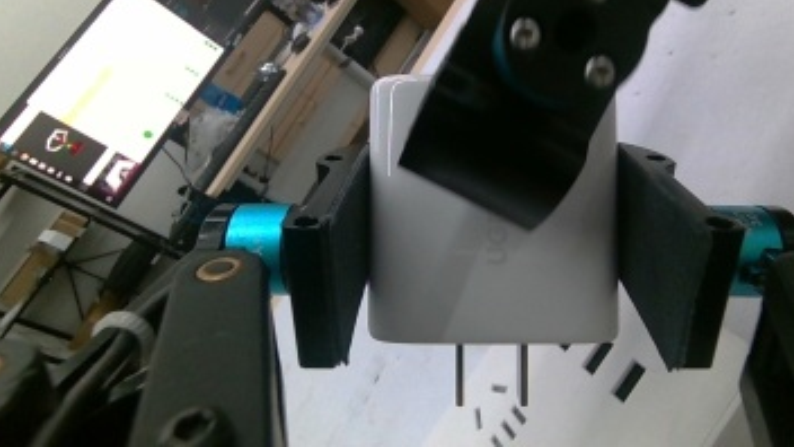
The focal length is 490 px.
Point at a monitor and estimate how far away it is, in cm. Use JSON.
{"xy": [86, 125], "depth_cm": 142.8}
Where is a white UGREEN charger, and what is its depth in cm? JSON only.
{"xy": [481, 281], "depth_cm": 9.0}
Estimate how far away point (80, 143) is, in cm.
142.2
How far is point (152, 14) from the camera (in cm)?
150.9
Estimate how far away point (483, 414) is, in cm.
18.4
